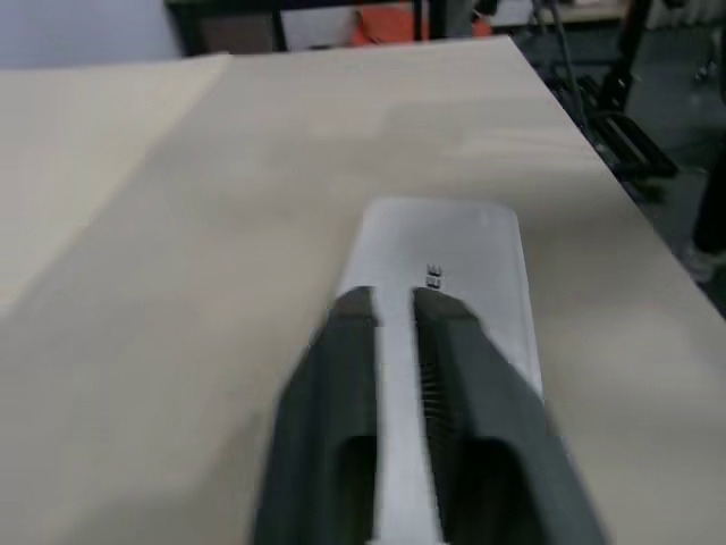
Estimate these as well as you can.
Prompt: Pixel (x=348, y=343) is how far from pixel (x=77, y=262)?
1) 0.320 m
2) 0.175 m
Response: 1

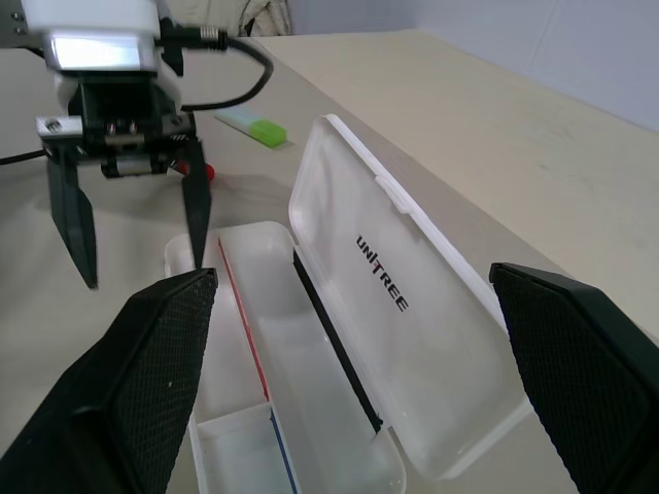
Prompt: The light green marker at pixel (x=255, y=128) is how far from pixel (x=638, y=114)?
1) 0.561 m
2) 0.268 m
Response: 1

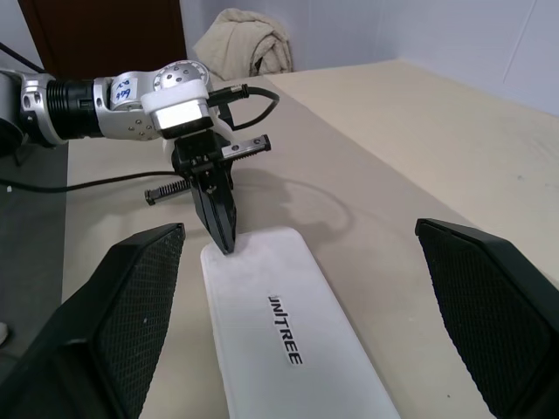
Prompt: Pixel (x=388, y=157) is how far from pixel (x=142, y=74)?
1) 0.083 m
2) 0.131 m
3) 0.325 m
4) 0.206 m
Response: 3

